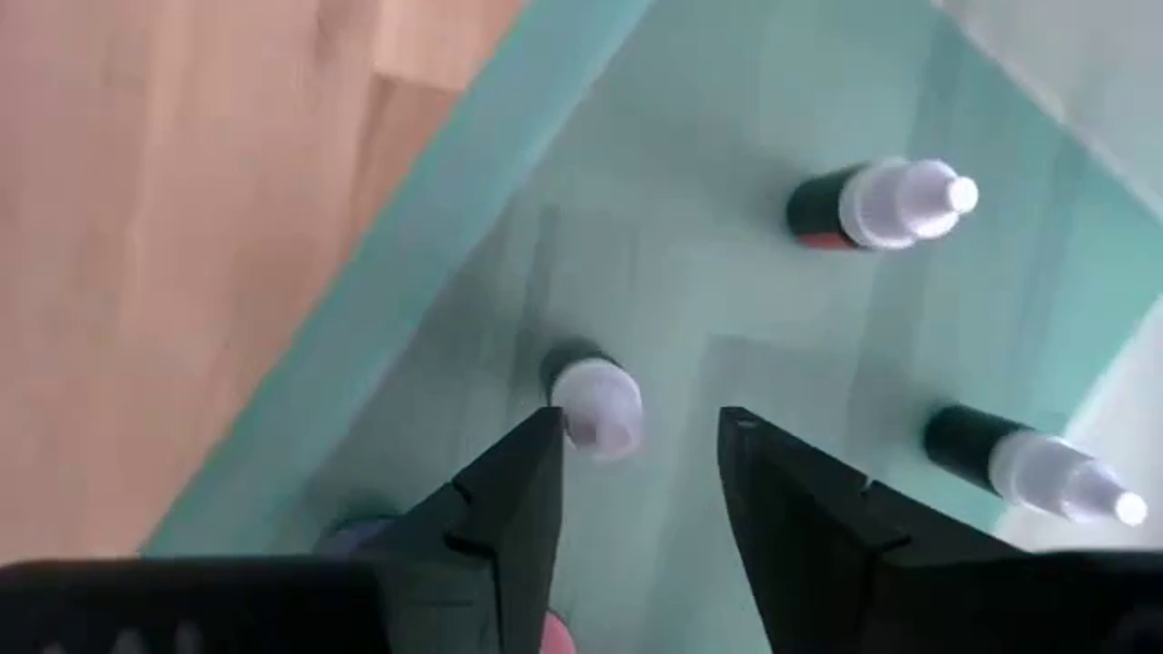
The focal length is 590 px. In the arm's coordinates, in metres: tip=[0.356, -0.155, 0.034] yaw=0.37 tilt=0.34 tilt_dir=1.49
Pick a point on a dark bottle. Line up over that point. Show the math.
Dark bottle: at (591, 404)
Spot straight below the gripper: (634, 416)
Offset right in the image: about -0.009 m
Offset up in the image: about 0.002 m
Image right, in the arm's axes = (cos(yaw), sin(yaw)) = (cos(0.37), sin(0.37)) = (0.932, 0.362)
Image up, in the arm's axes = (-sin(yaw), cos(yaw)) = (-0.362, 0.932)
Move = offset right * image right + offset up * image up = -0.009 * (0.932, 0.362) + 0.002 * (-0.362, 0.932) = (-0.009, -0.001) m
Goal = tip + move = (0.356, -0.155) + (-0.009, -0.001) = (0.347, -0.156) m
Distance to move = sqrt((-0.009)^2 + (-0.001)^2) = 0.009 m
Lined up before moving (within 0.02 m)? 0.009 < 0.02, so yes
